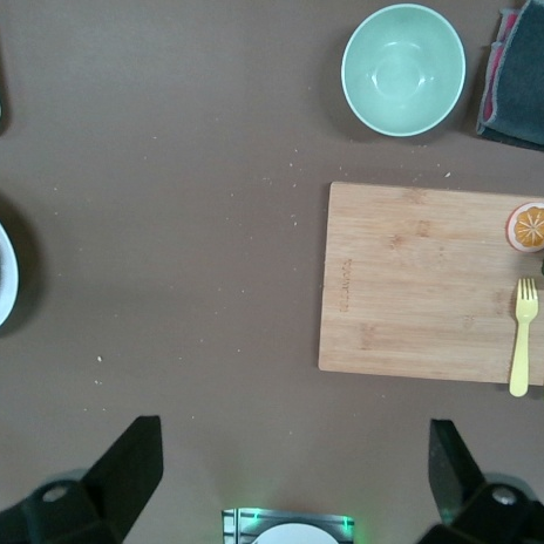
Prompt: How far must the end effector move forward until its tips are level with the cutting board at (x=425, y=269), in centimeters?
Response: The approach depth from the fingertips to the cutting board at (x=425, y=269) is about 37.3 centimeters.

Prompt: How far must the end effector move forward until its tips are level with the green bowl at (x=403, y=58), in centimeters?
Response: The approach depth from the fingertips to the green bowl at (x=403, y=58) is about 33.3 centimeters.

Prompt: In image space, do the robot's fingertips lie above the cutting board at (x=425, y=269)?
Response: No.

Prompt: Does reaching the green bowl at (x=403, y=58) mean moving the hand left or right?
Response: For alignment with the green bowl at (x=403, y=58), the direction of travel is right.

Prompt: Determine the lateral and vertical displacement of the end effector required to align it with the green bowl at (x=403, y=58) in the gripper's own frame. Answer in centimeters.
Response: To center the green bowl at (x=403, y=58) on the tool axis, the gripper moves 9.0 centimeters right and 23.7 centimeters up.

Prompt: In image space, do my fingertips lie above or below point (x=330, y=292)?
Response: In the 2D image, the fingertips are below point (x=330, y=292).

